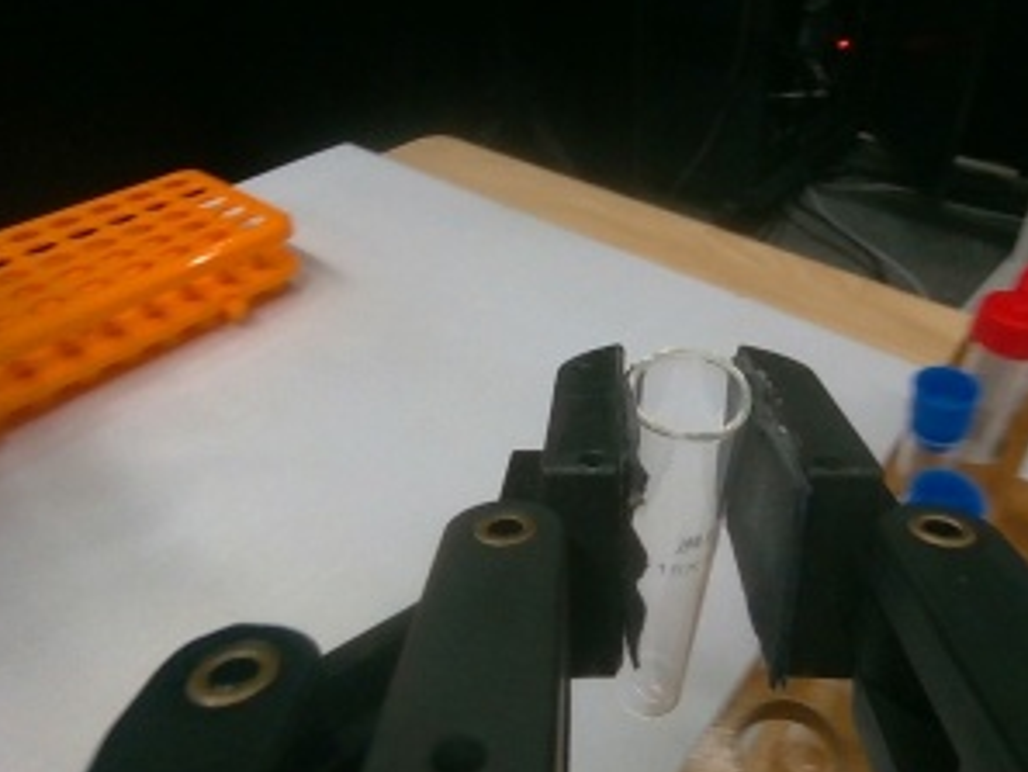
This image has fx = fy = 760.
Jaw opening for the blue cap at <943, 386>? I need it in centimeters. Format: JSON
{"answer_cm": 1.4}
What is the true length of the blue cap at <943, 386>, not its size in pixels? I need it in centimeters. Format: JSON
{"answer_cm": 2.1}
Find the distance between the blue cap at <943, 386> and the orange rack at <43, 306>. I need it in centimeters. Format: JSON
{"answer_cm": 41.4}
